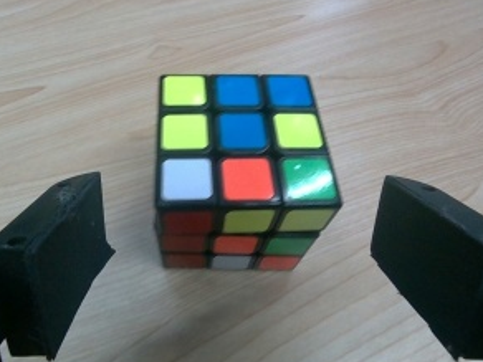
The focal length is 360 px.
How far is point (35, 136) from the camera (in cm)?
18.4
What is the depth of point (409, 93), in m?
0.211
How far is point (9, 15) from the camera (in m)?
0.236
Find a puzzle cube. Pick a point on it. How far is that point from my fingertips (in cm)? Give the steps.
Where the fingertips would meet: pixel (237, 207), depth ~ 11.4 cm
Puzzle cube: pixel (248, 202), depth ~ 10.6 cm
Ahead = object depth - fingertip depth = 10.6 - 11.4 = -0.8 cm
Right of the fingertips ~ 0.3 cm
Down from the fingertips ~ -0.2 cm
Total distance = sqrt(ahead**2 + right**2 + down**2) = sqrt((-0.8)**2 + 0.3**2 + (-0.2)**2) = 0.9 cm
